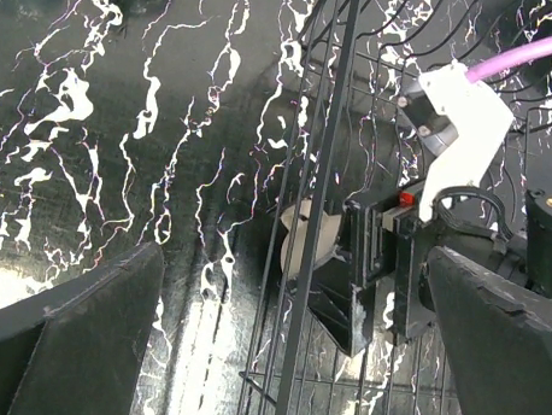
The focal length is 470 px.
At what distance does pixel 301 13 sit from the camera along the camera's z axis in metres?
0.431

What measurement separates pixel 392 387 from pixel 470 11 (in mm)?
405

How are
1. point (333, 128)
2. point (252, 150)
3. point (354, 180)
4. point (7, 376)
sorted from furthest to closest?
point (354, 180)
point (252, 150)
point (333, 128)
point (7, 376)

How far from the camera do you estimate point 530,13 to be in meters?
0.538

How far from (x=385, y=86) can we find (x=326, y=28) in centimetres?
7.9

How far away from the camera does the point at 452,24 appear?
49.3 cm

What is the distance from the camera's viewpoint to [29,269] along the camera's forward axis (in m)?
0.328

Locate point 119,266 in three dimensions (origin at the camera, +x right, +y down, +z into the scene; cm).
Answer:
(-4.0, 1.5, 12.2)

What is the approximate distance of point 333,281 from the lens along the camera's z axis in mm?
292

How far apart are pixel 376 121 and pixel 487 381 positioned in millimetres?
361

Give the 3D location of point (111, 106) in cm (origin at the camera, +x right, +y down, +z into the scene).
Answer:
(-12.5, -7.7, 36.2)

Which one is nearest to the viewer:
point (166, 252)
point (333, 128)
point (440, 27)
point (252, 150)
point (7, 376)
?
point (7, 376)

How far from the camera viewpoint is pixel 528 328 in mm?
86

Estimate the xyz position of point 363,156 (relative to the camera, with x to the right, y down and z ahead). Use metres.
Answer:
(0.081, -0.047, 0.430)

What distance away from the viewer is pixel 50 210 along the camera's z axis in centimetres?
33.7

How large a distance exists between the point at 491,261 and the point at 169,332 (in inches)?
9.10

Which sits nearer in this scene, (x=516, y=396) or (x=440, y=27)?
(x=516, y=396)

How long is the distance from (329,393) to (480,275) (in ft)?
0.987

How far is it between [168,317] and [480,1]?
0.470 metres

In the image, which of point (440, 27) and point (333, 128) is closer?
point (333, 128)

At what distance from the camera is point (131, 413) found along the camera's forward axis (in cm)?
33.5

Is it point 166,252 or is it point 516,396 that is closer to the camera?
point 516,396

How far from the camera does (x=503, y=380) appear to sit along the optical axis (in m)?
0.096
